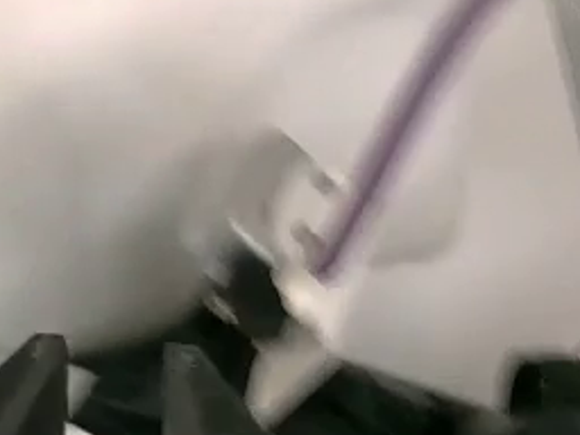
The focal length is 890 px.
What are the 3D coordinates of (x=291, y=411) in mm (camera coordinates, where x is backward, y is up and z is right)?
(-296, -64, 0)

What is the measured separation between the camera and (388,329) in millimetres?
620

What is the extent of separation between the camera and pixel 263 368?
0.938ft

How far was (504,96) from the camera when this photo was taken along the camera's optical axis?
698 mm

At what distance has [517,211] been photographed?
27.63 inches

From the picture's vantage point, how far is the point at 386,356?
2.029 ft

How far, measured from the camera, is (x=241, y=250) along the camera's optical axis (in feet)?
0.80

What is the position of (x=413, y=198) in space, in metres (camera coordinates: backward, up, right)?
(-0.637, 0.013, 0.082)

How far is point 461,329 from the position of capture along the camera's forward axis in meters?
0.66

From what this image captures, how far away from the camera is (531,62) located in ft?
2.36

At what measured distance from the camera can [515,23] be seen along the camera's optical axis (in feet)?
2.33
